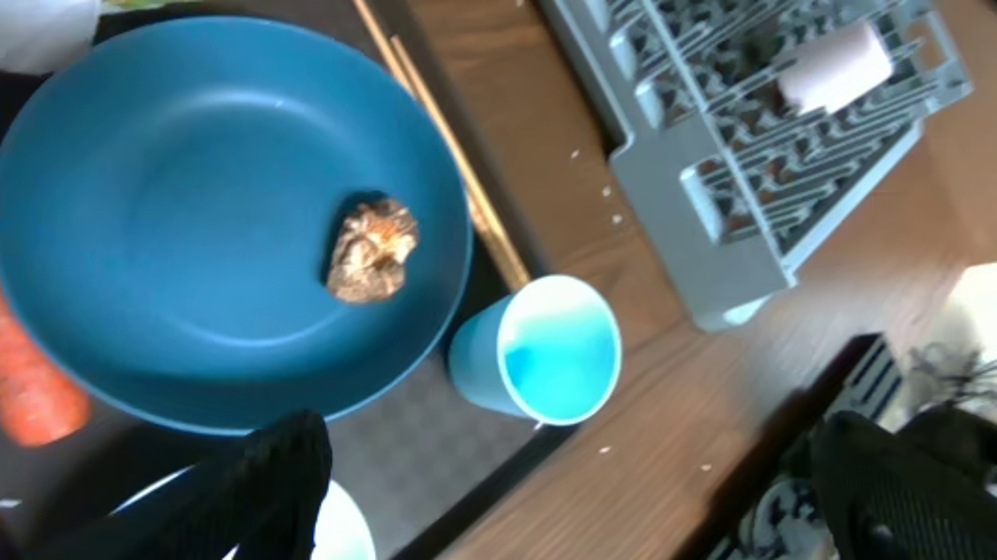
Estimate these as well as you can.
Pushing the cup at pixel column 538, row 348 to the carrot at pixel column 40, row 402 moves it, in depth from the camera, closer
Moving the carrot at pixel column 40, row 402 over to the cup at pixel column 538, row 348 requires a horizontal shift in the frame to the right.
